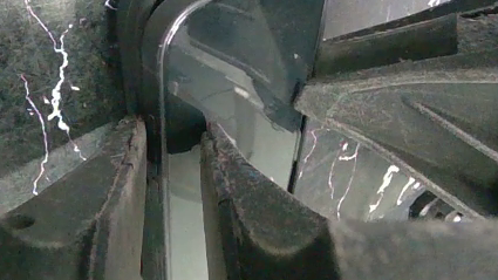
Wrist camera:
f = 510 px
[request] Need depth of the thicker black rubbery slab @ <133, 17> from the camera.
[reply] 131 mm
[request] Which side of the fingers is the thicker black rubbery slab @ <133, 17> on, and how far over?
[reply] 10 mm to the left
